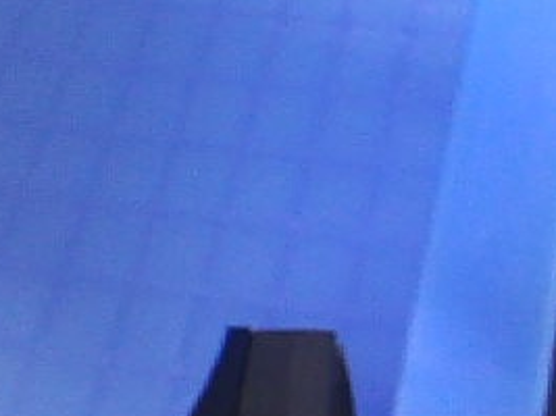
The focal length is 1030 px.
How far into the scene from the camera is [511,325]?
0.12 meters

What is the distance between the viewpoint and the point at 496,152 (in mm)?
134

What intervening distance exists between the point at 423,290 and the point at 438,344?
0.01 m

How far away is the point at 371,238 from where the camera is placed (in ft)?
0.94

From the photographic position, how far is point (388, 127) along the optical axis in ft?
0.98

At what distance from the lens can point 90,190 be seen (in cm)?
31.1

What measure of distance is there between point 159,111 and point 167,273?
50 mm

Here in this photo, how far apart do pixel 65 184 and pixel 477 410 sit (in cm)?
22.6

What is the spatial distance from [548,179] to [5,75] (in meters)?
0.24

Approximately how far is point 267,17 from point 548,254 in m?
0.21

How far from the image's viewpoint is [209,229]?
0.980 feet

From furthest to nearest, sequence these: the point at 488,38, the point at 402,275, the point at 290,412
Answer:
the point at 402,275 > the point at 488,38 > the point at 290,412

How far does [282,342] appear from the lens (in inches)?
4.34

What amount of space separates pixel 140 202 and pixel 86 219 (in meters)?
0.02

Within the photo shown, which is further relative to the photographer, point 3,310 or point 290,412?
point 3,310

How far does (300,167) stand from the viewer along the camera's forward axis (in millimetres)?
298

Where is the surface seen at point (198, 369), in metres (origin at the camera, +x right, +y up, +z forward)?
(-0.021, -0.043, 0.284)

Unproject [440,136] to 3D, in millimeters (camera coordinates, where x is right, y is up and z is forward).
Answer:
(48, 21, 298)

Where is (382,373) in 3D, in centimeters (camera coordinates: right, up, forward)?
(2.8, -4.4, 27.5)

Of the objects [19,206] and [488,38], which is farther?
[19,206]

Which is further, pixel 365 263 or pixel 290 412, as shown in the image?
pixel 365 263

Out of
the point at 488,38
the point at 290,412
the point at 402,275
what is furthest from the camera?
the point at 402,275

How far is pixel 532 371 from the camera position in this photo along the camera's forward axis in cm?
10.7
